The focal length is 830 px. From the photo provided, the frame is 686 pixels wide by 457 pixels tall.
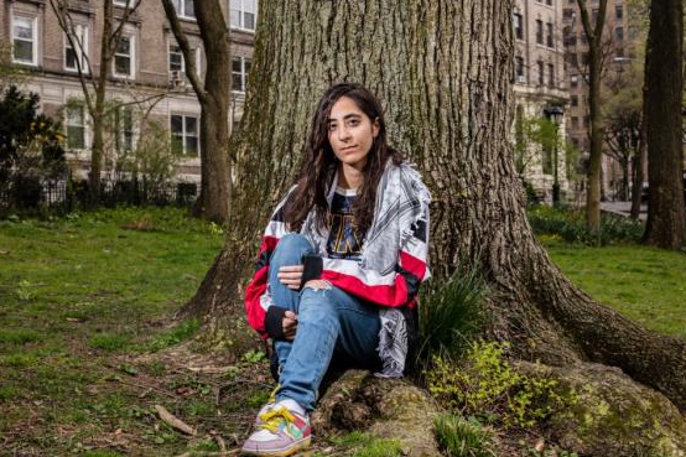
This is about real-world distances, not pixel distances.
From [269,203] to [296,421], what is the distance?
1.93m

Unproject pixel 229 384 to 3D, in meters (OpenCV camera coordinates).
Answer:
(-0.61, 0.84, 4.46)

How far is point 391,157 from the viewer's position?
4.05 metres

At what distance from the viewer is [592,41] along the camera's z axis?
58.4 feet

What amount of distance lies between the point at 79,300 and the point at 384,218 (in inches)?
193

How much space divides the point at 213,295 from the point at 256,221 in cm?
64

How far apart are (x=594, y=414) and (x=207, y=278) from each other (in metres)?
2.83

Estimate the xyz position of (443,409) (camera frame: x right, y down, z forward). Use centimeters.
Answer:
(48, 85, 391)

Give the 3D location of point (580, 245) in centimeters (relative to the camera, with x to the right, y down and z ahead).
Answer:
(473, 35, 1653)

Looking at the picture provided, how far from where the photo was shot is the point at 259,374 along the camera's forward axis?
458cm

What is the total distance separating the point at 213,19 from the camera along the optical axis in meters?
17.4

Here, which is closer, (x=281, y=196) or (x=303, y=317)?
(x=303, y=317)

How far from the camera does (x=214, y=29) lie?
1735cm

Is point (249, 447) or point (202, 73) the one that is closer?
point (249, 447)

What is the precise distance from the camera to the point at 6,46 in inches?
842

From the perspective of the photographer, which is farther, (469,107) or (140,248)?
(140,248)

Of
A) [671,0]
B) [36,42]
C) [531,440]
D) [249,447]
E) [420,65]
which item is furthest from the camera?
[36,42]

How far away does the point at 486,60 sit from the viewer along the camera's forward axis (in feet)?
16.0

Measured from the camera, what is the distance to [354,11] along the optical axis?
15.6ft

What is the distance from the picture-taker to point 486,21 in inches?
193

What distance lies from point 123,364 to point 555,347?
2508mm

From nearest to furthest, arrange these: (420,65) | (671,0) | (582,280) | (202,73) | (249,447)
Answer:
1. (249,447)
2. (420,65)
3. (582,280)
4. (671,0)
5. (202,73)

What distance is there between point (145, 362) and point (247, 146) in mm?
1466
